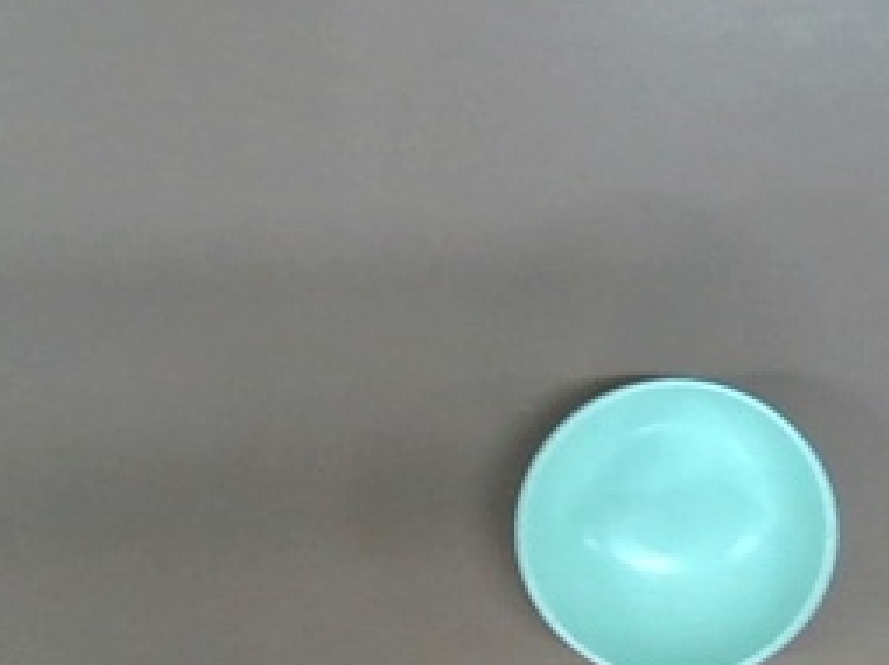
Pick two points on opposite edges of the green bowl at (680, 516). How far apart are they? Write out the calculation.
Physical size ≈ 14.0 cm
Edges: (516, 530), (838, 530)
Apparent size = 838 − 516 = 322 px
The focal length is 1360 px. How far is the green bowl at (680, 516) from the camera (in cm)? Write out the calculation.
Depth = focal length × physical size ÷ apparent size = 1360 × 14.0 ÷ 322 = 59.1 cm
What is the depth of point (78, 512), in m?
0.63
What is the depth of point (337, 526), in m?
0.63
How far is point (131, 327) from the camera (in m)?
0.61
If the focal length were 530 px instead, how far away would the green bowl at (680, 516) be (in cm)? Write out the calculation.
Depth = focal length × physical size ÷ apparent size = 530 × 14.0 ÷ 322 = 23.0 cm
